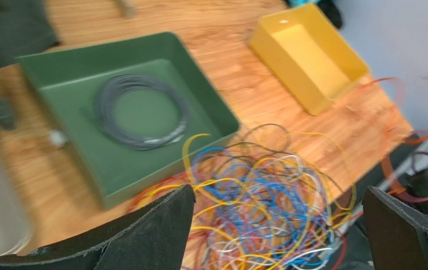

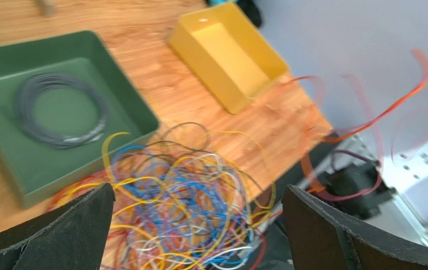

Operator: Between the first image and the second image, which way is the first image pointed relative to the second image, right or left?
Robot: left
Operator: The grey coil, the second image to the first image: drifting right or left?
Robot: right
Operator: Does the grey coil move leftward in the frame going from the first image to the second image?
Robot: yes
